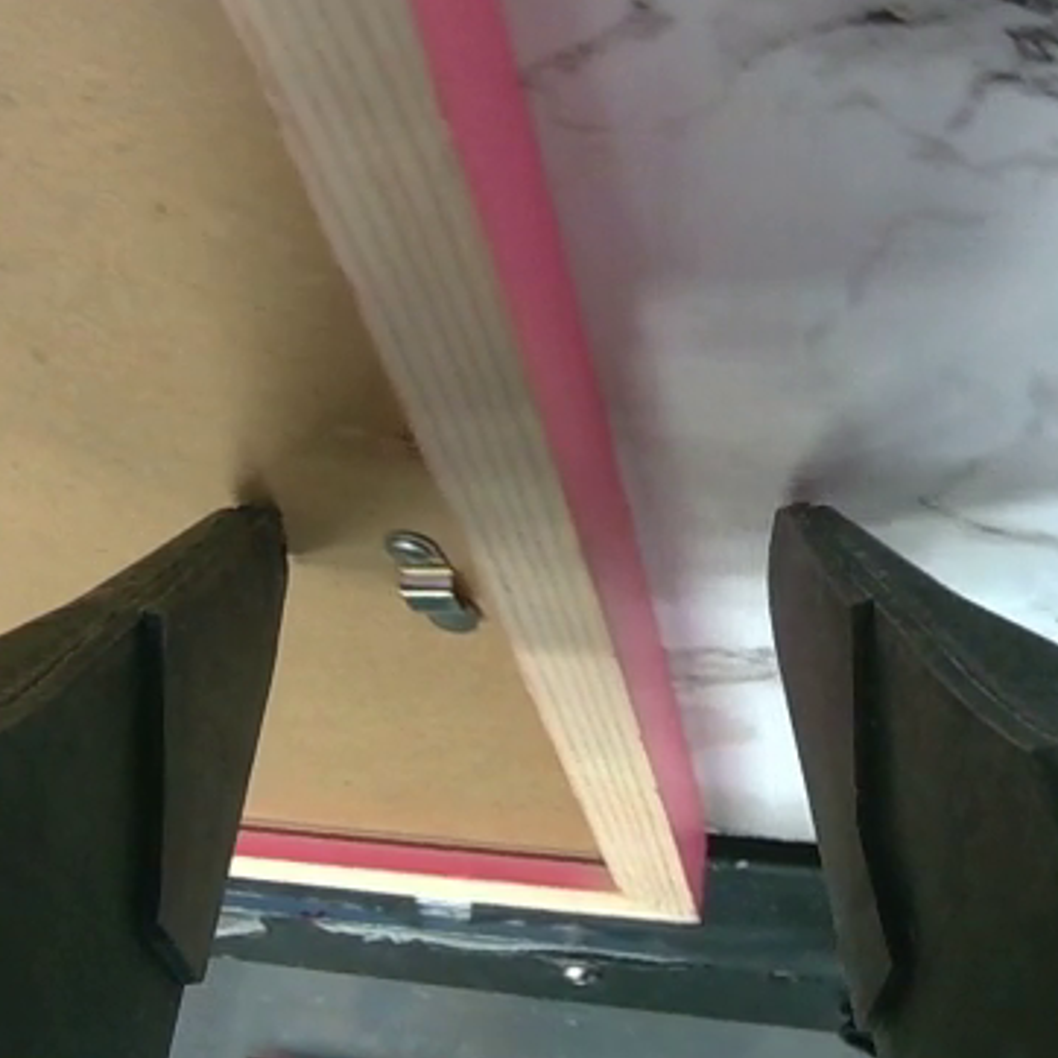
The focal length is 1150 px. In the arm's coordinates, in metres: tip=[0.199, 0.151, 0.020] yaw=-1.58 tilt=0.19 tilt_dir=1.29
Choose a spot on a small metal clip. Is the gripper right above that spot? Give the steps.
Small metal clip: at (425, 574)
Going straight down, the gripper lands at: (525, 534)
Gap right in the picture ≈ -0.015 m
Gap up in the picture ≈ -0.013 m
Picture right, in the arm's axes = (cos(yaw), sin(yaw)) = (cos(-1.58), sin(-1.58)) = (-0.009, -1.000)
Picture up, in the arm's axes = (-sin(yaw), cos(yaw)) = (1.000, -0.009)
Move = gap right · picture right + gap up · picture up = -0.015 · (-0.009, -1.000) + (-0.013) · (1.000, -0.009) = (-0.013, 0.015) m
New position = tip + move = (0.199, 0.151) + (-0.013, 0.015) = (0.186, 0.166) m
Length of the move = √((-0.013)² + 0.015²) = 0.01985 m
Lined up (within 0.02 m)? 0.01985 < 0.02, so yes
